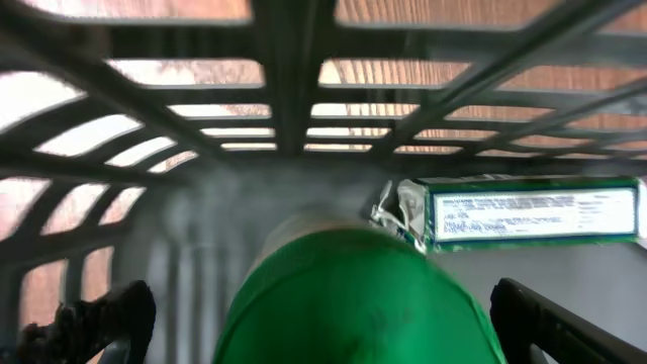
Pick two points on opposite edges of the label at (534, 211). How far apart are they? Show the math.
True span ≈ 1.7 cm
Opposite edges: (534, 191), (536, 235)
Apparent span = √((536 − 534)² + (235 − 191)²) = 44 px
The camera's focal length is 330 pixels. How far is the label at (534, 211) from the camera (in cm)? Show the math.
Distance = focal length × true span ÷ apparent span = 330 × 1.7 ÷ 44 = 12.8 cm
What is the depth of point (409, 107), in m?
0.079
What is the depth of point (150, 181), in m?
0.124
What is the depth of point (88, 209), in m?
0.105
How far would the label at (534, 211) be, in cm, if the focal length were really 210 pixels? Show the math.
Distance = focal length × true span ÷ apparent span = 210 × 1.7 ÷ 44 = 8.1 cm
